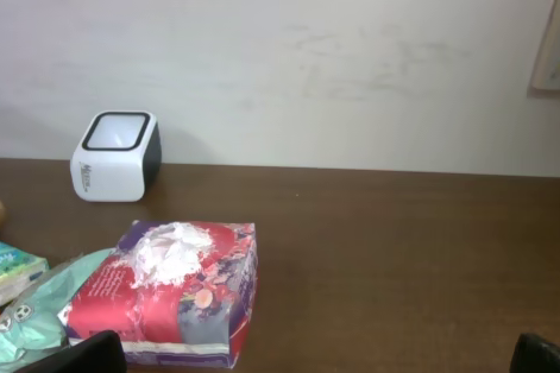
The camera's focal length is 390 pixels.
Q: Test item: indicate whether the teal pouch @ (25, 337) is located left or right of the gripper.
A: Left
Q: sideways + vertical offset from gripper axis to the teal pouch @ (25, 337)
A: Left by 200 mm and down by 117 mm
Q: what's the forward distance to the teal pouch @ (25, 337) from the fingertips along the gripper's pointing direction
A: 130 mm
